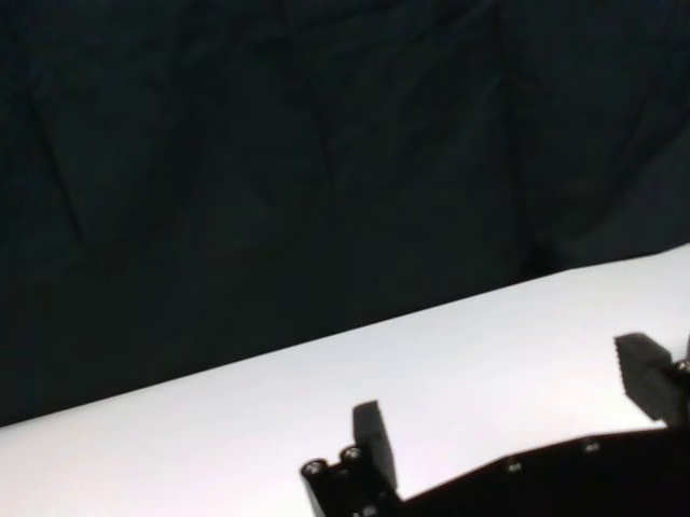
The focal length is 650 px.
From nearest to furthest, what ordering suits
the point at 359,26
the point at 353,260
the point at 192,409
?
the point at 359,26 → the point at 192,409 → the point at 353,260

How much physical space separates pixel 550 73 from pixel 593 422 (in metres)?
0.30

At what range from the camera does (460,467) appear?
375mm

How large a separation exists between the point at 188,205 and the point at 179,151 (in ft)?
0.15

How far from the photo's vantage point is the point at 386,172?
1.798 ft

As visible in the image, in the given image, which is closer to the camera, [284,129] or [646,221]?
[284,129]

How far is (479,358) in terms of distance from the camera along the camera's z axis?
1.616ft

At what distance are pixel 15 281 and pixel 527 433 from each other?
0.42 m

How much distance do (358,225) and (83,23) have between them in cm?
26.0

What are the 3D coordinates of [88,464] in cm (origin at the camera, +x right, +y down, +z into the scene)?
(-20.1, 14.8, 49.8)

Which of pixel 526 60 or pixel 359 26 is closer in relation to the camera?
pixel 359 26

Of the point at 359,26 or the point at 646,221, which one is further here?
the point at 646,221

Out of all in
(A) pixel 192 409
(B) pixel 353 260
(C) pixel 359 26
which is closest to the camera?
(C) pixel 359 26

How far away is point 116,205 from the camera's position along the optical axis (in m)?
0.53

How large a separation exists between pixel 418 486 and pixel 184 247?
0.951ft

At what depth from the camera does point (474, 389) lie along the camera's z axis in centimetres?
45.2

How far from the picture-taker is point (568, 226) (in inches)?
23.70

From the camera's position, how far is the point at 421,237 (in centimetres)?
57.8

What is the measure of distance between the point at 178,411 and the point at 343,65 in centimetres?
31.1

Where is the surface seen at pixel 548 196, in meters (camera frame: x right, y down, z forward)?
(0.179, -0.068, 0.595)

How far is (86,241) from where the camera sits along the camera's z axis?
1.764 feet

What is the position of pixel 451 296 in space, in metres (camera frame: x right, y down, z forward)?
(0.093, 0.025, 0.608)

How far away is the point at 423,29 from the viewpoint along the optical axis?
0.52 metres
